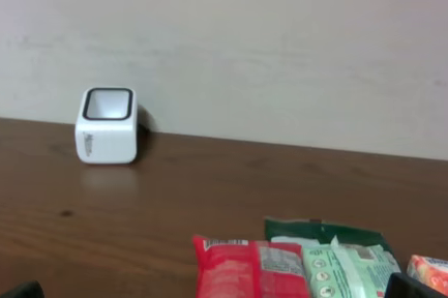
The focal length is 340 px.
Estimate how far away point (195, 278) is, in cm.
32.4
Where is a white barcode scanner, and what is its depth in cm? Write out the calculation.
Position in the image: (105, 129)
Edge pixels: (76, 124), (137, 126)
Size in pixels = sqrt((137 - 76)^2 + (126 - 124)^2) = 61 px
Actual size ≈ 8.7 cm
Distance from the camera = focal length * actual size / size in pixels = 340 * 8.7 / 61 = 48.5 cm
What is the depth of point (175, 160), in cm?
53.3
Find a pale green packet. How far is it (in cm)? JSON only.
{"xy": [351, 269], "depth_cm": 29.4}
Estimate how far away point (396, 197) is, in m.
0.472
